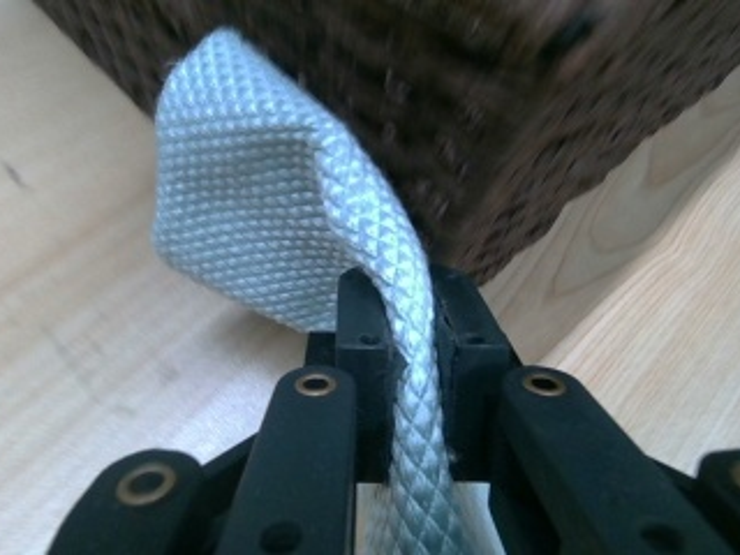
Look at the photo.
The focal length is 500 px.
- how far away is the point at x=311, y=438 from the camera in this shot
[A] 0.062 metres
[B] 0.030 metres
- [A]
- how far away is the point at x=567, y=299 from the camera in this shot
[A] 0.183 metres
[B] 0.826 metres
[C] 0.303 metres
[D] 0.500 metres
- [A]
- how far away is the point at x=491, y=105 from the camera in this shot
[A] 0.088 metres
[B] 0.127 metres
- [A]
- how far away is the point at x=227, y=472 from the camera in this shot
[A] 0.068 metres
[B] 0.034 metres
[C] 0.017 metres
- [A]
